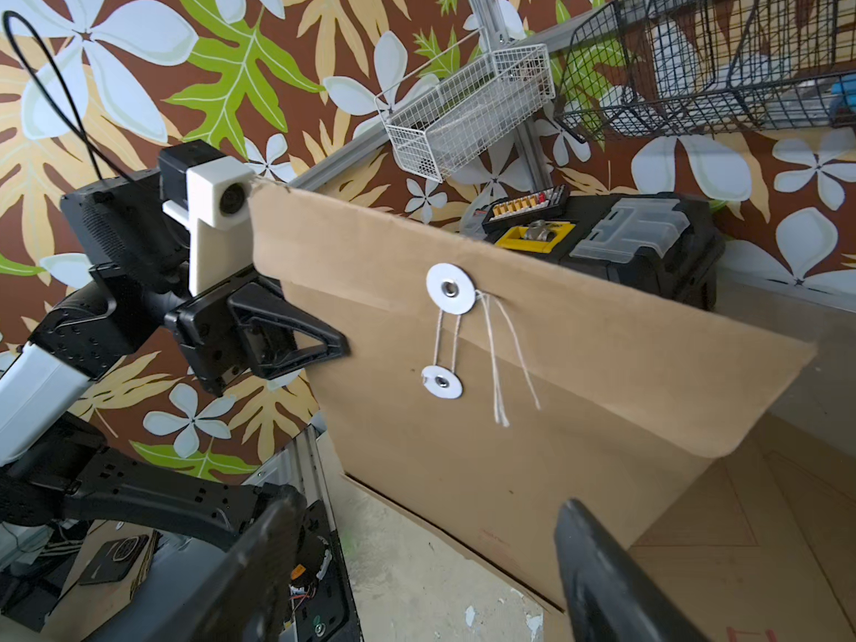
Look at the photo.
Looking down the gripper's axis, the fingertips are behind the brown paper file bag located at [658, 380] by 4.5 cm.
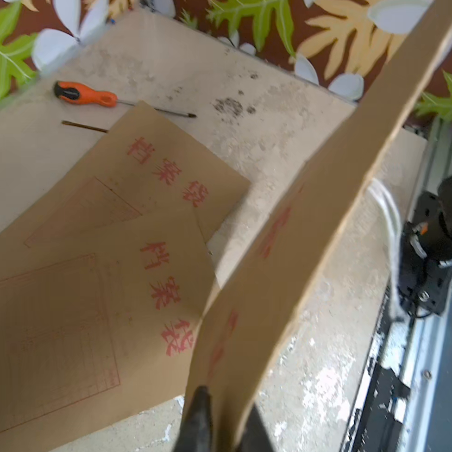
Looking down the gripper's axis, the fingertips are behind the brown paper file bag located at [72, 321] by 24.1 cm.
